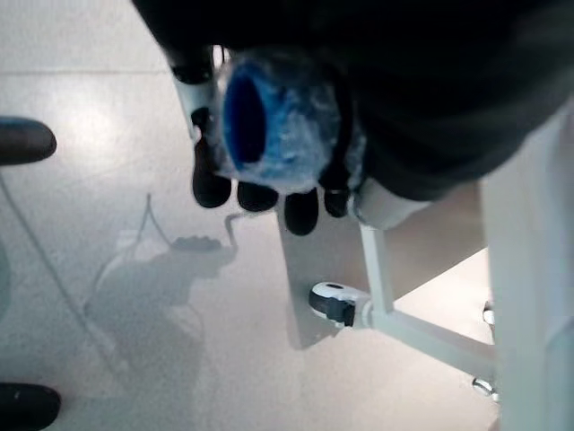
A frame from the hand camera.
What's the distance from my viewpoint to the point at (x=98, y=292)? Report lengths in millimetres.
468 millimetres
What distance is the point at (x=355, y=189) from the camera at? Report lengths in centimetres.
10.1 centimetres
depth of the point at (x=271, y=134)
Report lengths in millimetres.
81 millimetres
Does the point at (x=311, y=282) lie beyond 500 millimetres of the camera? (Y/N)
Y
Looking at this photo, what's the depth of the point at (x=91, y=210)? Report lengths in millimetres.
462 millimetres
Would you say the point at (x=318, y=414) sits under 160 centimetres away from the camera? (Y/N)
Y
